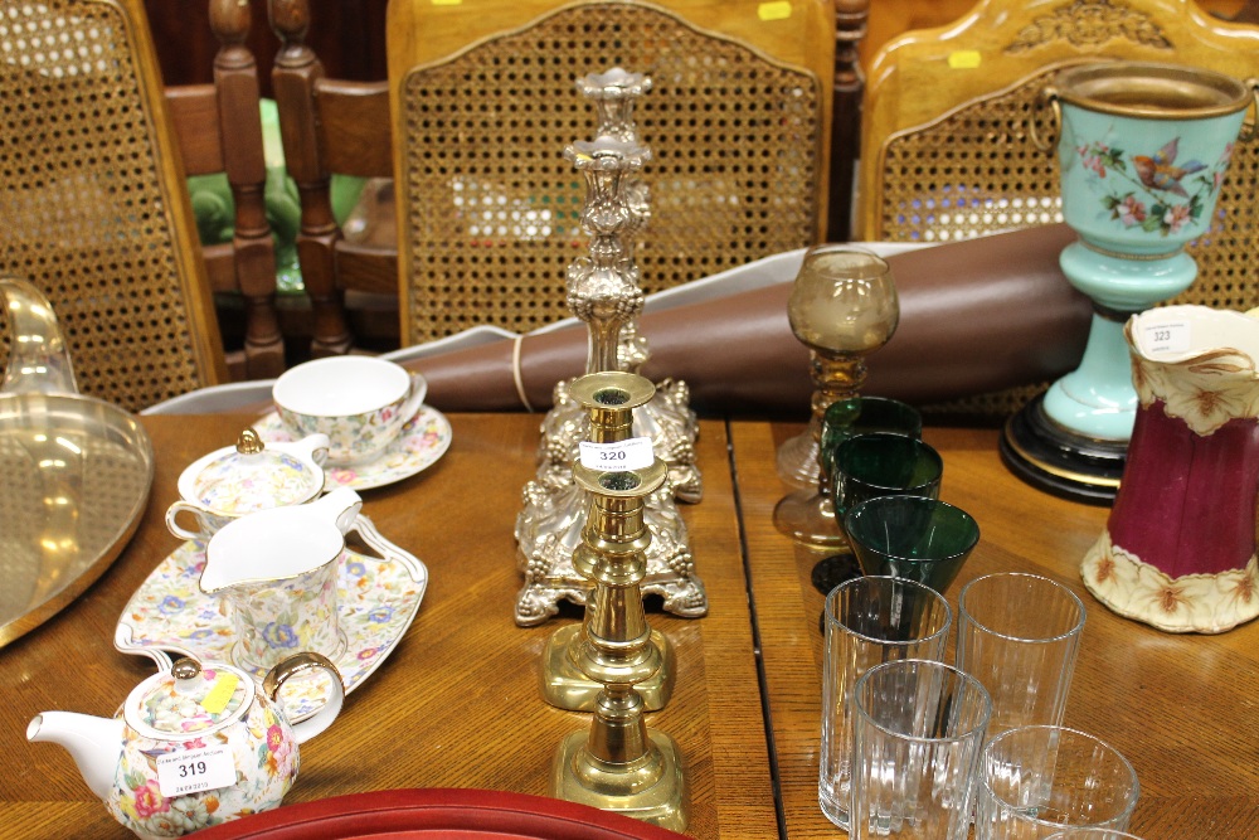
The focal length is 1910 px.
### Straight-line distance, the lidded sugar bowl seen at (247, 481) to the spot at pixel (962, 155)?
The distance of the lidded sugar bowl seen at (247, 481) from the spot at pixel (962, 155) is about 66.8 cm.

### Does the gap between the lens and the spot at pixel (14, 637) exceed 60 cm? Yes or no?
yes

### Compute the depth of the ornate silver candelabra seen at (569, 420) in camera coordinates.
The camera's distance to the ornate silver candelabra seen at (569, 420) comes out to 125.2 cm.

### Check whether the distance from the camera to the floral teacup is below 63 cm. Yes or no?
no

### Would you say the amber glass goblet sits under 300 cm away from the camera? Yes or no?
yes

### How much distance separates the camera from the spot at pixel (962, 155)?
From the look of it, the spot at pixel (962, 155) is 153.7 cm from the camera.

### I need to know: is the china saucer seen at (214, 635) over 80 cm from the camera? Yes or no?
yes

